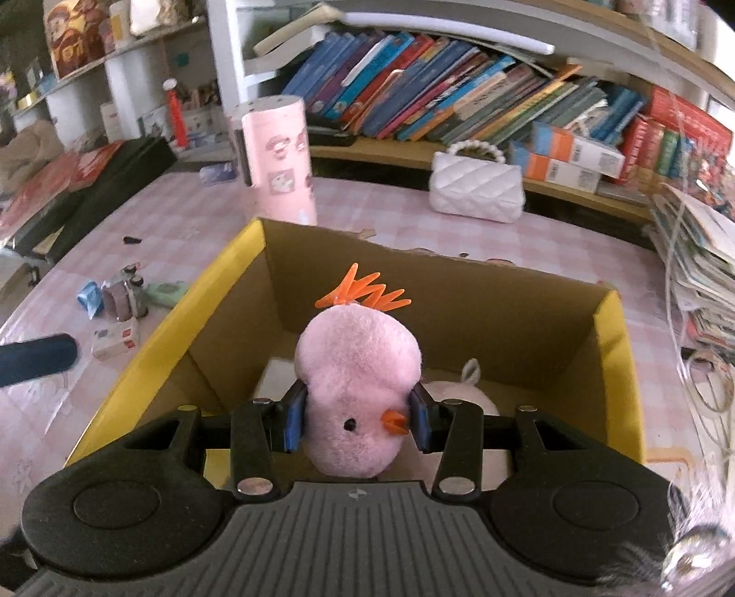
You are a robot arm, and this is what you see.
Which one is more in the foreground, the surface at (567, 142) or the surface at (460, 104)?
The surface at (567, 142).
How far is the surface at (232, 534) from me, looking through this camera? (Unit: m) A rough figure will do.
0.04 metres.
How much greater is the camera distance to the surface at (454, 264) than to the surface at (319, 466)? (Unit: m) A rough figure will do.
0.07 metres.
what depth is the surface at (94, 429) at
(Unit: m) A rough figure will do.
0.11 metres.
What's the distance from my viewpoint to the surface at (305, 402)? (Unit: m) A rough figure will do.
0.11 metres.
